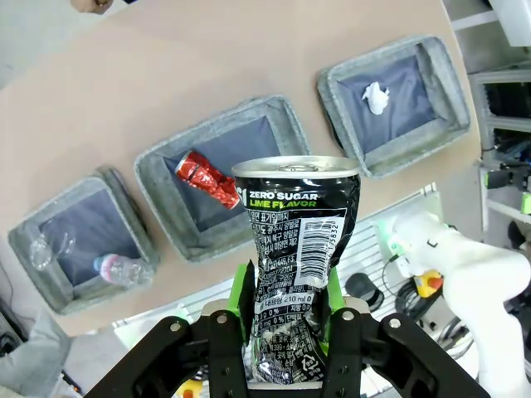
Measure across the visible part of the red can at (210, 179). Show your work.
True span ≈ 4.4 cm
Opposite edges: (203, 190), (217, 170)
Apparent span = √((217 - 203)² + (190 - 170)²) = 24 px
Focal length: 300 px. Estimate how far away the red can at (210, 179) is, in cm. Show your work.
Distance from the camera = focal length · true span / apparent span = 300 · 4.4 / 24 = 55.0 cm
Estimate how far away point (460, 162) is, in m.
0.645
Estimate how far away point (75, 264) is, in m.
0.558
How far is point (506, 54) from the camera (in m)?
1.465
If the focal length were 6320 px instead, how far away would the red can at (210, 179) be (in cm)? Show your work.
Distance from the camera = focal length · true span / apparent span = 6320 · 4.4 / 24 = 1158.7 cm
